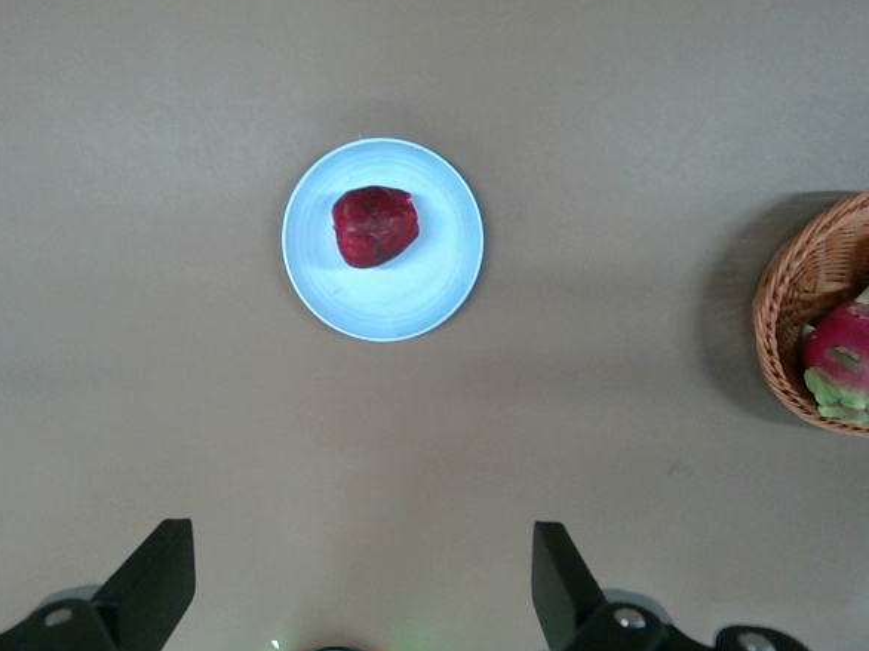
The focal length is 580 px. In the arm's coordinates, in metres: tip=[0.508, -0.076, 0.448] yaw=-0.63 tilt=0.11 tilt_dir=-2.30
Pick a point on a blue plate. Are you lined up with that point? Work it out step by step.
Blue plate: pixel (396, 301)
Where the gripper would land: (393, 316)
Gap right in the picture ≈ 0.004 m
Gap up in the picture ≈ 0.015 m
Picture right, in the arm's axes = (cos(yaw), sin(yaw)) = (cos(-0.63), sin(-0.63)) = (0.808, -0.589)
Picture up, in the arm's axes = (-sin(yaw), cos(yaw)) = (0.589, 0.808)
Move = gap right × picture right + gap up × picture up = 0.004 × (0.808, -0.589) + 0.015 × (0.589, 0.808) = (0.012, 0.010) m
Goal = tip + move = (0.508, -0.076) + (0.012, 0.010) = (0.520, -0.066) m
Distance to move = √(0.012² + 0.010²) = 0.016 m
Lined up (within 0.02 m)? 0.016 < 0.02, so yes
